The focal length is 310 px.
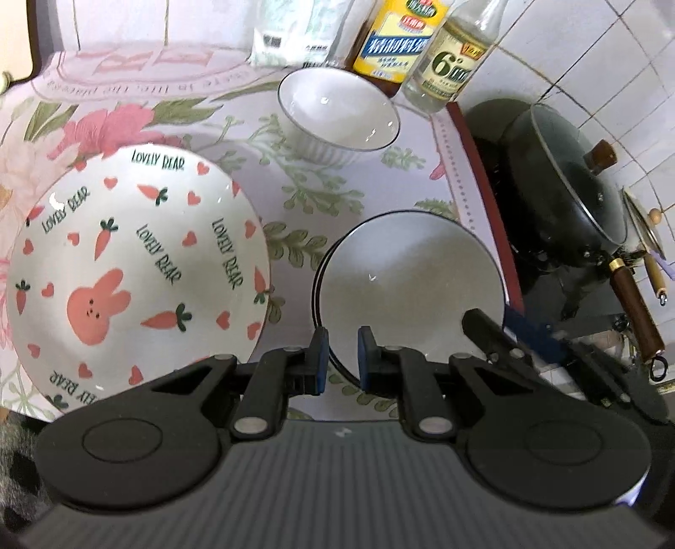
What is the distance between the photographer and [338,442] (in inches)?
2.16

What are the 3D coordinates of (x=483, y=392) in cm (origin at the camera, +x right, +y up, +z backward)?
(3.6, -3.3, -6.9)

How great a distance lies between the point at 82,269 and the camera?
169 millimetres

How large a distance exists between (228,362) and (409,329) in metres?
0.119

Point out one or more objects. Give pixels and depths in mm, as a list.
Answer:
- big rabbit-and-carrot bowl (135, 270): 185 mm

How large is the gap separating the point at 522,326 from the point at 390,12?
331 mm

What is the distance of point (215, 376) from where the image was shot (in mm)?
79

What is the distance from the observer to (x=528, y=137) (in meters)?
0.334

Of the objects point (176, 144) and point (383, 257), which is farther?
point (176, 144)

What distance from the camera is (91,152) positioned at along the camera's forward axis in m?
0.221

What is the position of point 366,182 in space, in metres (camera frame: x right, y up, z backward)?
(0.026, 0.080, -0.312)

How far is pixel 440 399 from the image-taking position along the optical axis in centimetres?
6.9

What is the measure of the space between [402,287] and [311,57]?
30.6 cm

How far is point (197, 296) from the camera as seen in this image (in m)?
0.195

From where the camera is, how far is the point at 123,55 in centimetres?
27.3

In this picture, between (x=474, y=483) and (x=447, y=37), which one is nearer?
(x=474, y=483)

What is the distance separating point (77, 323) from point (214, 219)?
0.128 m

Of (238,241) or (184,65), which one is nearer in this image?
(238,241)
